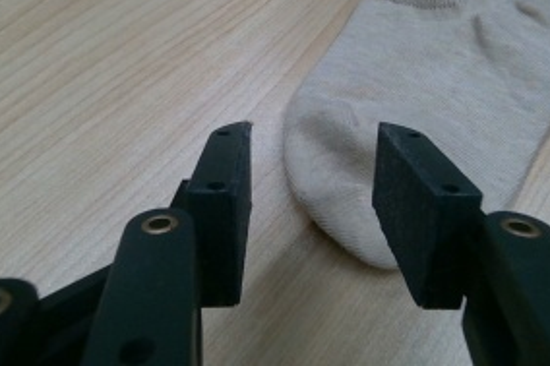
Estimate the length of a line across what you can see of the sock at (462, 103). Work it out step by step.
Real size: about 8.8 cm
Endpoints: (348, 20), (533, 155)
Size in pixels = sqrt((533 - 348)^2 + (155 - 20)^2) = 229 px
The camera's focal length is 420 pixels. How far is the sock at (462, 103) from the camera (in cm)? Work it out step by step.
Distance = focal length * real size / size in pixels = 420 * 8.8 / 229 = 16.1 cm
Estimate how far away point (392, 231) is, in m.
0.093
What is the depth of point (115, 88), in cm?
16.4
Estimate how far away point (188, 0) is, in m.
0.189
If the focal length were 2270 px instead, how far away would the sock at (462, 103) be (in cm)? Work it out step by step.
Distance = focal length * real size / size in pixels = 2270 * 8.8 / 229 = 87.2 cm
